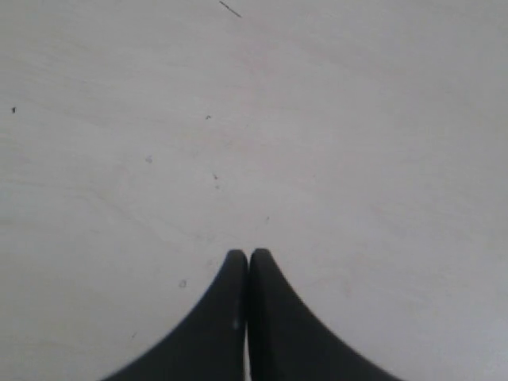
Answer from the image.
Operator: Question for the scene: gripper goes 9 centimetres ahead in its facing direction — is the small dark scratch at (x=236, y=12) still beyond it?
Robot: Yep
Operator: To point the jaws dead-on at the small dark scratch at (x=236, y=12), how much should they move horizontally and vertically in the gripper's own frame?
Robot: 0.8 centimetres left, 8.2 centimetres up
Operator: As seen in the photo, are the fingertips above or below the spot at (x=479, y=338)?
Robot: Above
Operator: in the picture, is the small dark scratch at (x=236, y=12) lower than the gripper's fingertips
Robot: Nope
